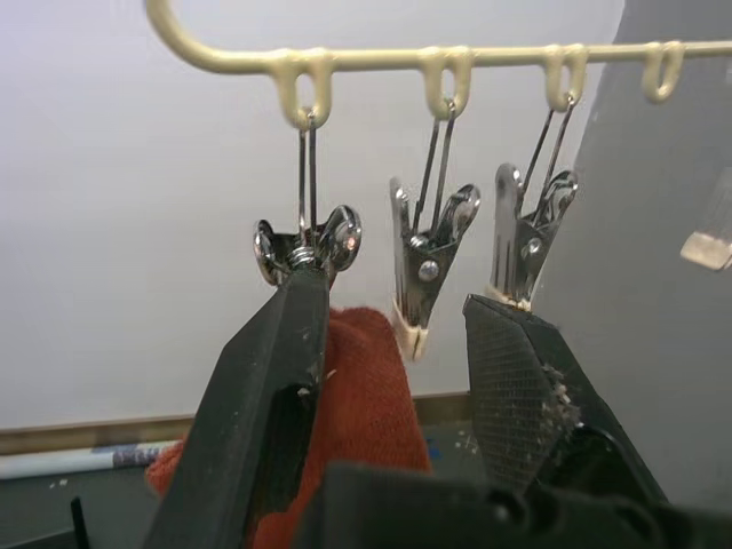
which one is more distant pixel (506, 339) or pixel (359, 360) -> pixel (359, 360)
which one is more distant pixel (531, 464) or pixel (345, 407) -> pixel (345, 407)
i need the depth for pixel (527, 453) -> approx. 2.7 inches
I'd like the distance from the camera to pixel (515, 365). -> approx. 3.1 inches
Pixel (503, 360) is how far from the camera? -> approx. 3.3 inches
